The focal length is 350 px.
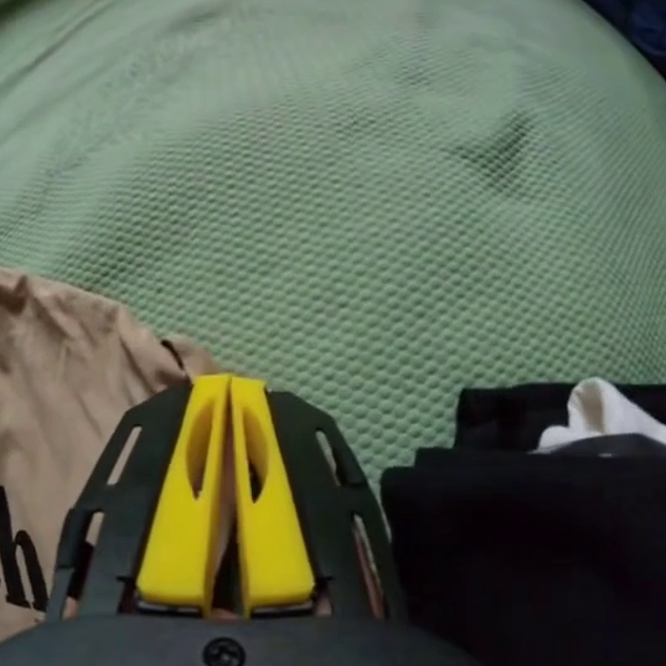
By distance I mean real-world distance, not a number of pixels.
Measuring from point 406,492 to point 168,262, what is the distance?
195 mm

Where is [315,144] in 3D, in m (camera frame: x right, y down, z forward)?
(-0.006, -0.137, 0.238)

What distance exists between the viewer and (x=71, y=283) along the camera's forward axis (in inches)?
7.78

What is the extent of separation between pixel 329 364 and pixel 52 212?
260mm

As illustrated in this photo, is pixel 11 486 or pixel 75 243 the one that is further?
pixel 75 243

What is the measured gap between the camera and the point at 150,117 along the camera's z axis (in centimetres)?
25.4

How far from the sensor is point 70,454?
164 millimetres

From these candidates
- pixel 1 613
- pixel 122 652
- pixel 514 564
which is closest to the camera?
pixel 122 652

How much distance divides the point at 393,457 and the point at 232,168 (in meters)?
0.215

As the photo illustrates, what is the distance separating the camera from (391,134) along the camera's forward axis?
244mm

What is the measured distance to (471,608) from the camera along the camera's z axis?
80mm

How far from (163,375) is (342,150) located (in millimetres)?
195

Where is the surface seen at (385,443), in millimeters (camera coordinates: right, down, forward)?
(29, 56, 177)

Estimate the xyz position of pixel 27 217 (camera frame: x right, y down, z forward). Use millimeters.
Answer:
(-257, -118, 220)

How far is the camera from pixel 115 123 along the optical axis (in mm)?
255

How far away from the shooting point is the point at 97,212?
0.218m

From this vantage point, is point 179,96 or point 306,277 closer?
point 306,277

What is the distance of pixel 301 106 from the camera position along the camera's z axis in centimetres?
25.3

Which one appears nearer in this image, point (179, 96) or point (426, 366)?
point (426, 366)

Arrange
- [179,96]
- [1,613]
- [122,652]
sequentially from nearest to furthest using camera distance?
[122,652] < [1,613] < [179,96]

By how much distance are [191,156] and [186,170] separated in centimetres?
1.4

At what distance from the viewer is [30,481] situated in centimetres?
15.6

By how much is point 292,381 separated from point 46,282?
0.189 meters
